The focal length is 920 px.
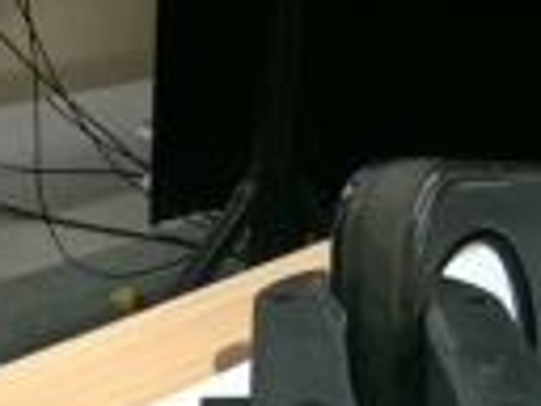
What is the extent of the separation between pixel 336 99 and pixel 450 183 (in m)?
1.408

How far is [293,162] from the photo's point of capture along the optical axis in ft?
5.040

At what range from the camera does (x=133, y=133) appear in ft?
6.758

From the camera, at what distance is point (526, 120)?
1268 millimetres

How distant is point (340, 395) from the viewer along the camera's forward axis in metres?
0.083

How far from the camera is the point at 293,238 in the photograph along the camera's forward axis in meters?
1.591

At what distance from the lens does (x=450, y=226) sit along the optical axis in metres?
0.113

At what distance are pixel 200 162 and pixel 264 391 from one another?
1538mm

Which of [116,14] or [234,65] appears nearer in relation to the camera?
[234,65]

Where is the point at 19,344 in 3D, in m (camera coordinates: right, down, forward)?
(-0.442, 0.250, 1.610)

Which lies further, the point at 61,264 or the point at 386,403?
the point at 61,264

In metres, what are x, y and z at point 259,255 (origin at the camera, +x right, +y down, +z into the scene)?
(-0.018, 0.095, 1.622)

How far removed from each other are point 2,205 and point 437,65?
1.130 meters

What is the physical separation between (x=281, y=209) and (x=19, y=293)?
55.7cm

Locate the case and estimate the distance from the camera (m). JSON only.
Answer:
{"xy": [479, 213], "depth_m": 0.117}

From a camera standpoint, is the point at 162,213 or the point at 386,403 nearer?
the point at 386,403

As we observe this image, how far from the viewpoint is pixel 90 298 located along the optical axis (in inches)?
69.50

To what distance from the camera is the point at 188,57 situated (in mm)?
1518
